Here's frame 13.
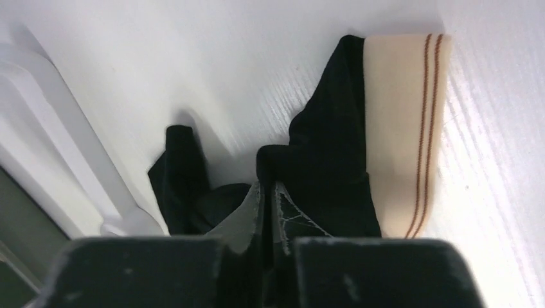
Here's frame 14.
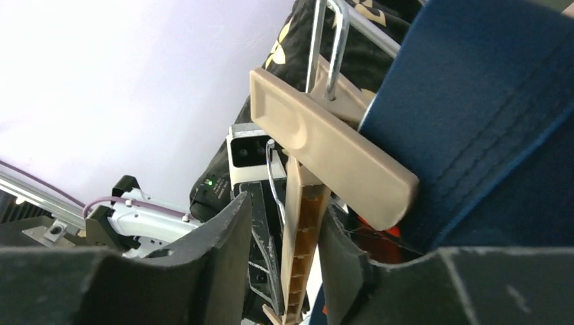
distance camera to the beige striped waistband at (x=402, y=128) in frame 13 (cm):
13
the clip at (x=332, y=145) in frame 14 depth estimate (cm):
10
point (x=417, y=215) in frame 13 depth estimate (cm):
15
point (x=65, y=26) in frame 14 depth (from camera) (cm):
71
